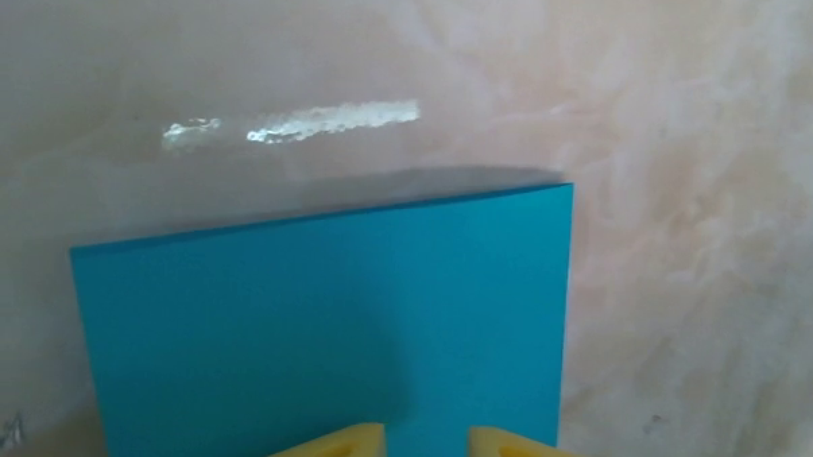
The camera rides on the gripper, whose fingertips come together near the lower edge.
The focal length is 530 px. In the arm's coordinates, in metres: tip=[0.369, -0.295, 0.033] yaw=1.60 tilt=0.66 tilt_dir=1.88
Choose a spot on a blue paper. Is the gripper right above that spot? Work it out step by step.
Blue paper: at (250, 340)
Spot straight below the gripper: (390, 419)
Offset right in the image ≈ -0.024 m
Offset up in the image ≈ 0.023 m
Image right, in the arm's axes = (cos(yaw), sin(yaw)) = (cos(1.60), sin(1.60)) = (-0.029, 1.000)
Image up, in the arm's axes = (-sin(yaw), cos(yaw)) = (-1.000, -0.029)
Move = offset right × image right + offset up × image up = -0.024 × (-0.029, 1.000) + 0.023 × (-1.000, -0.029) = (-0.022, -0.025) m
New position = tip + move = (0.369, -0.295) + (-0.022, -0.025) = (0.347, -0.320) m
Distance to move = √((-0.022)² + (-0.025)²) = 0.033 m
Lined up (within 0.02 m)? 0.033 ≥ 0.02, so no
